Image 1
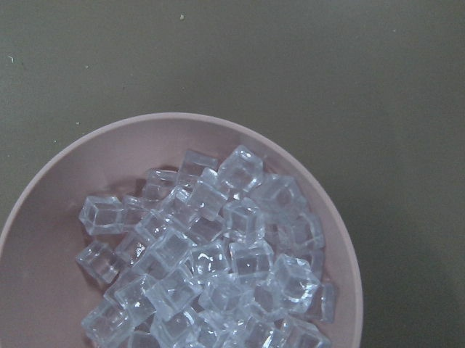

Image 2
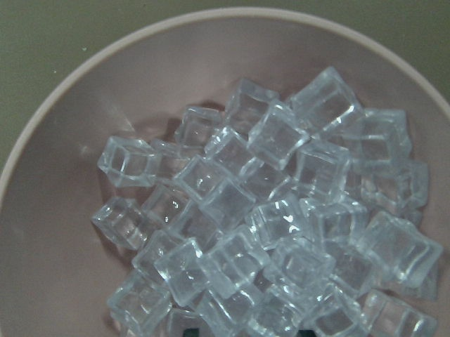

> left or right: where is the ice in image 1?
left
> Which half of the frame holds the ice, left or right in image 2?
left
